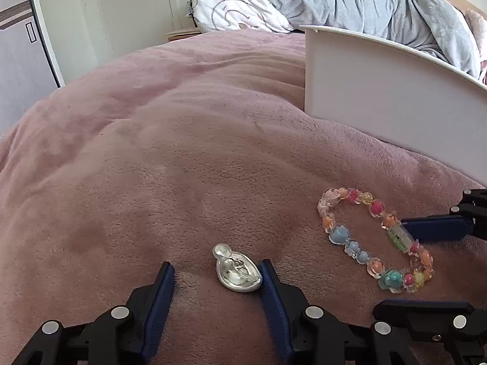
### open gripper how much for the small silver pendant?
2.3 cm

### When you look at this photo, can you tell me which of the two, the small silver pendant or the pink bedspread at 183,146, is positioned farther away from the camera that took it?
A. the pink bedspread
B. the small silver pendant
A. the pink bedspread

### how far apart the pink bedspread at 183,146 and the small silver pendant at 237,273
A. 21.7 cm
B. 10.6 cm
B. 10.6 cm

